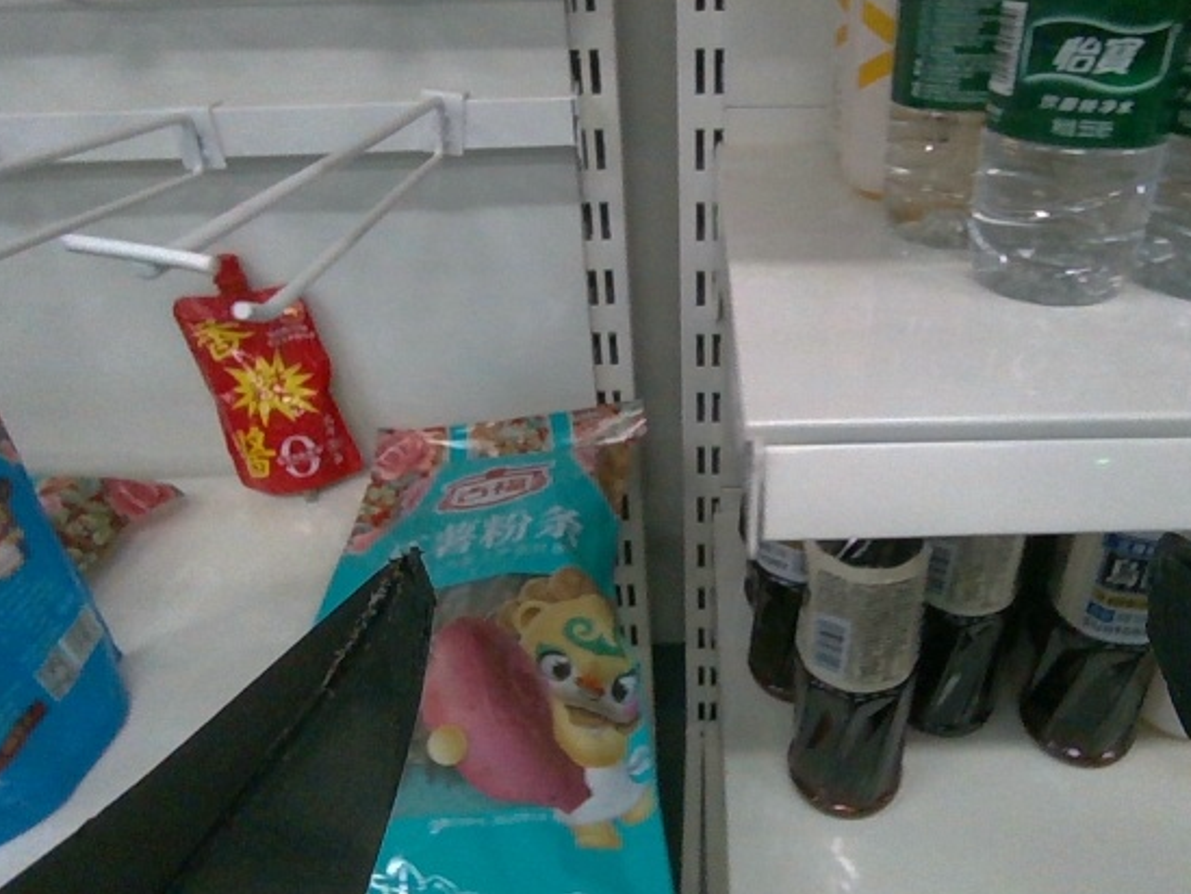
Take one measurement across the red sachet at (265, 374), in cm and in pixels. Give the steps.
True size ≈ 8.8 cm
Edge pixels: (212, 396), (325, 351)
Size in the image = √((325 − 212)² + (396 − 351)²) = 122 px
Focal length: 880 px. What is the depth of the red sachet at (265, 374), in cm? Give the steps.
Distance from the camera = focal length × true size ÷ size in the image = 880 × 8.8 ÷ 122 = 63.5 cm
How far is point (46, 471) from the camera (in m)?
0.656
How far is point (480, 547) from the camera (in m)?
0.517
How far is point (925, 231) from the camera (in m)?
0.394
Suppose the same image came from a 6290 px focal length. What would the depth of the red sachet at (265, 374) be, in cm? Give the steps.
Distance from the camera = focal length × true size ÷ size in the image = 6290 × 8.8 ÷ 122 = 453.7 cm
